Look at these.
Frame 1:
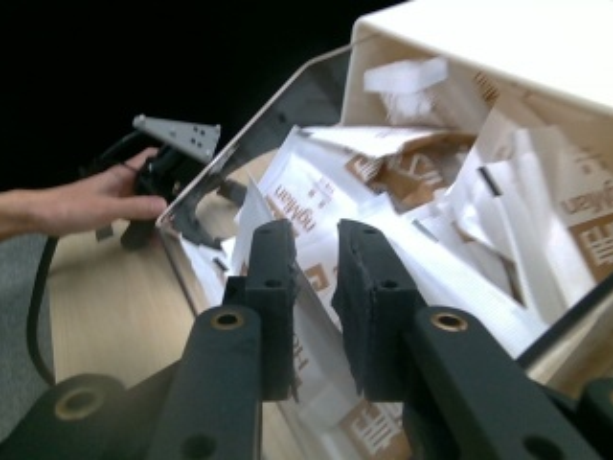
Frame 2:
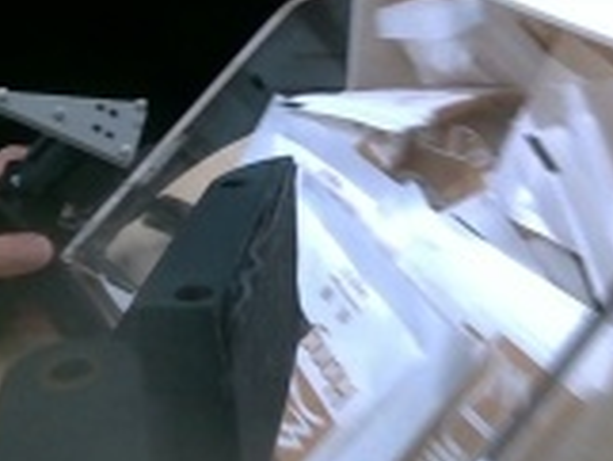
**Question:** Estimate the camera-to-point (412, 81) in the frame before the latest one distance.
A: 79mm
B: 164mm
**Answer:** B

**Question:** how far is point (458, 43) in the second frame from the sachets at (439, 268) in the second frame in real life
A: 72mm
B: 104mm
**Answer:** A

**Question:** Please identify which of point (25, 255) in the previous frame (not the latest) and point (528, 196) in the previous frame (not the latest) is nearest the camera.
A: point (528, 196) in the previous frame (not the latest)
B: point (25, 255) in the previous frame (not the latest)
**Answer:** A

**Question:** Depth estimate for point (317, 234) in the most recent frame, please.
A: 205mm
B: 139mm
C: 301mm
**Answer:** A

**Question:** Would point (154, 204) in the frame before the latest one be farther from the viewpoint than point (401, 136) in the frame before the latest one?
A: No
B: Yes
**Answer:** B

